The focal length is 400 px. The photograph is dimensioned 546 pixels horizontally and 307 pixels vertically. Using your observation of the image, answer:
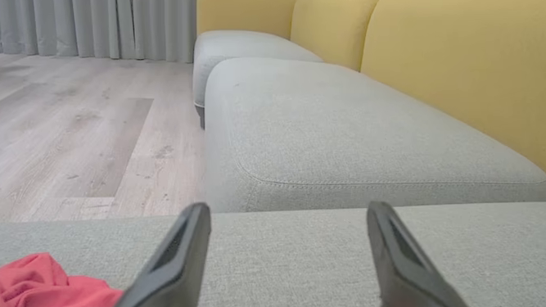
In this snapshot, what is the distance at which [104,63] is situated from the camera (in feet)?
10.317

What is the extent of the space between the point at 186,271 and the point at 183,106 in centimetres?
213.1

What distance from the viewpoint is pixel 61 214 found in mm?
1038

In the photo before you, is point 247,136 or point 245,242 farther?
point 247,136

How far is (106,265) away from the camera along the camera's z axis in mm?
281

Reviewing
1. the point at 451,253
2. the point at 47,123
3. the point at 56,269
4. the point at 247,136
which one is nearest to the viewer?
the point at 56,269

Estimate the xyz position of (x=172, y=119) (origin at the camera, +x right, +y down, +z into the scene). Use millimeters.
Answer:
(-470, -154, 1902)

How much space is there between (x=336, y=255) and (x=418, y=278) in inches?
9.32

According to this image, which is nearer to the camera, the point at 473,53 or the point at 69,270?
the point at 69,270

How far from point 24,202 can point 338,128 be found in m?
0.896

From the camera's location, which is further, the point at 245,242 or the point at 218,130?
the point at 218,130

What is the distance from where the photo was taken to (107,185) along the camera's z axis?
122.4cm

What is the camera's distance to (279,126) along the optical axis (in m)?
0.695

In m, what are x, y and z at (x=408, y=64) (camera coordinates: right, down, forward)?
(0.418, -0.275, 1.244)

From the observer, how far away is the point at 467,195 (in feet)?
1.924

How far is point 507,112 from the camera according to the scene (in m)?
0.820

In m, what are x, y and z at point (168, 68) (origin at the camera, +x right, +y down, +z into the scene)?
(-0.806, -0.652, 3.161)

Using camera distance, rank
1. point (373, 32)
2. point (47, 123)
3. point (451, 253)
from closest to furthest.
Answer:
1. point (451, 253)
2. point (373, 32)
3. point (47, 123)

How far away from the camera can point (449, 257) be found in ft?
1.004

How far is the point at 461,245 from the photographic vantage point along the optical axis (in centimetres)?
32.8

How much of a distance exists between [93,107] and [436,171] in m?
1.821

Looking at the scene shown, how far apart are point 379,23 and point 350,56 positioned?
223 mm

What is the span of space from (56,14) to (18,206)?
2.687 meters
